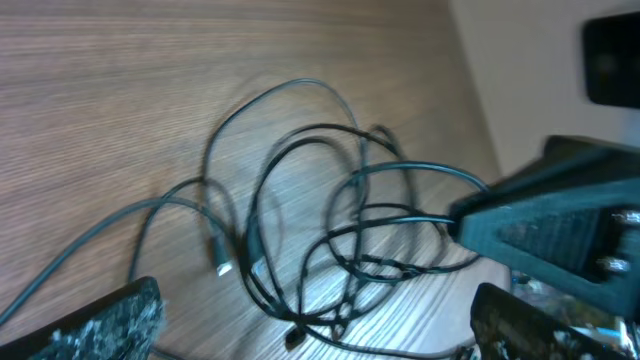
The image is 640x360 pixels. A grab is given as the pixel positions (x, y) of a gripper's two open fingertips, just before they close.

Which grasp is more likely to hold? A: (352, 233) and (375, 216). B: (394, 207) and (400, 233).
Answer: B

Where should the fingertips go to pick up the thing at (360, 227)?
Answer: [[364, 204], [380, 240]]

